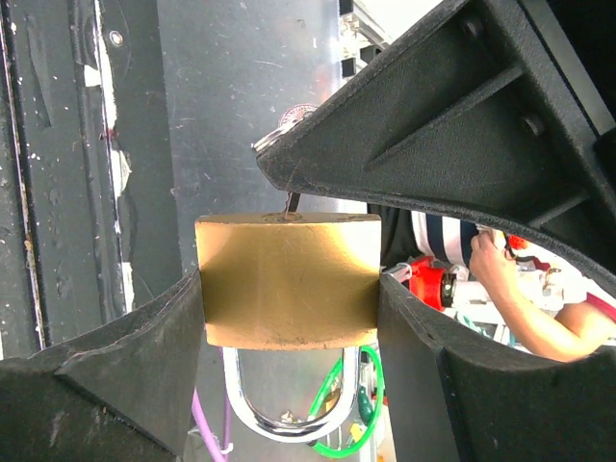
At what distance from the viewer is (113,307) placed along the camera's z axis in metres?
0.320

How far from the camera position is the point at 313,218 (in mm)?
138

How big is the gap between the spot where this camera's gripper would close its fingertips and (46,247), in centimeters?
23.2

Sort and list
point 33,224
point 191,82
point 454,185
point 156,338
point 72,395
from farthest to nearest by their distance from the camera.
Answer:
1. point 191,82
2. point 33,224
3. point 454,185
4. point 156,338
5. point 72,395

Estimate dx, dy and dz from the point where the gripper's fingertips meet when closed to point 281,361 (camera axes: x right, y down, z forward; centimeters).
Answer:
(-3.4, 15.6, 37.4)

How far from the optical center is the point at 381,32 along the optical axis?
765mm

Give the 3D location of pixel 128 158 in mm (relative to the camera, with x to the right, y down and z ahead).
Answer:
(-161, -68, 331)

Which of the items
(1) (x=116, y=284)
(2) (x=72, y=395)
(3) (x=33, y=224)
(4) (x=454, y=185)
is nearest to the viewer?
(2) (x=72, y=395)

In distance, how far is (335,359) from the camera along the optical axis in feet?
2.145

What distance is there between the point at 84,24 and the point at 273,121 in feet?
0.815

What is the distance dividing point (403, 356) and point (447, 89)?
75mm

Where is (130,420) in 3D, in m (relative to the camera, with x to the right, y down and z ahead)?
(-0.038, 0.039, 0.079)

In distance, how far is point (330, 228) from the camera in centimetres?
12.9

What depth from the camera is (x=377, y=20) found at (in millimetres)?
742

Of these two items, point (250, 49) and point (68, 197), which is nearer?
point (68, 197)

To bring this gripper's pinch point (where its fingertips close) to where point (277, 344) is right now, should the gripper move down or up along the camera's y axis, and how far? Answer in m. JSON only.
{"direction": "down", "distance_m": 0.020}

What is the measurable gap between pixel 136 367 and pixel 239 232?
0.058 meters

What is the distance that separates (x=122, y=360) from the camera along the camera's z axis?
76mm

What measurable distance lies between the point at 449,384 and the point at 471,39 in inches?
3.40

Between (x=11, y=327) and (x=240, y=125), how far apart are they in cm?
30.2

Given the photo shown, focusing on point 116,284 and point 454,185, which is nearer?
point 454,185

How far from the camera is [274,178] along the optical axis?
12.4 centimetres

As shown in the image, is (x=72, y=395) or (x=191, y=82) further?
(x=191, y=82)

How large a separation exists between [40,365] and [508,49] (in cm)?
11.6

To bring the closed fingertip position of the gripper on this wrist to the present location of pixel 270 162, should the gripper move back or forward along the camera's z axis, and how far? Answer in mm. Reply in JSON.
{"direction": "back", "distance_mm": 27}

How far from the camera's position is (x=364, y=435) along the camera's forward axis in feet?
2.201

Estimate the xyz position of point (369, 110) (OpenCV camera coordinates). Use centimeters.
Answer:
(1.7, -3.7, 11.1)
